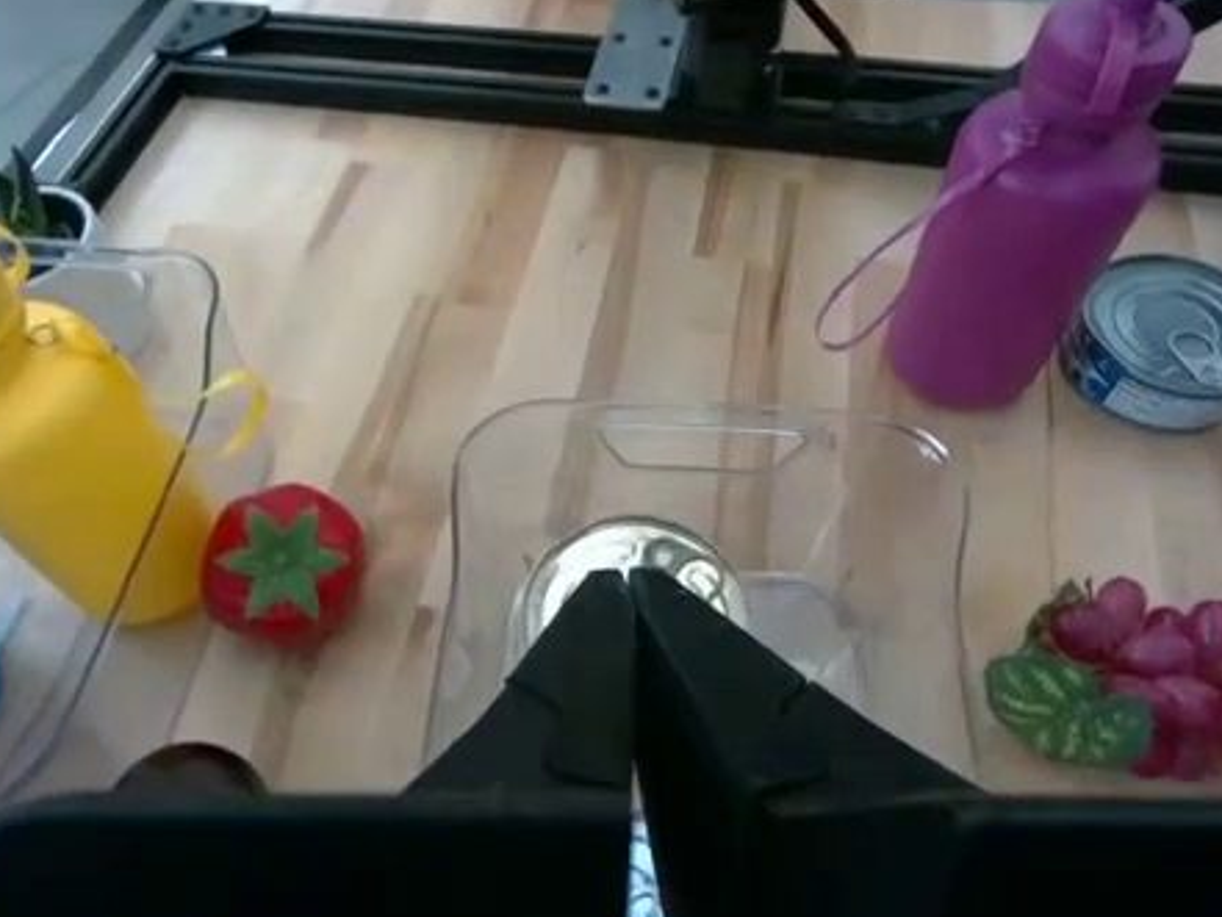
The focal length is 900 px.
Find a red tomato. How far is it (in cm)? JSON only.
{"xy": [284, 538], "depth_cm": 34.7}
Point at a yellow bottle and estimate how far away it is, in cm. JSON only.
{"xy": [26, 428], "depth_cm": 28.5}
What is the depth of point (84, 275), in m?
0.425
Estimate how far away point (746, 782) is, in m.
0.061
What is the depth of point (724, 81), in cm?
52.1
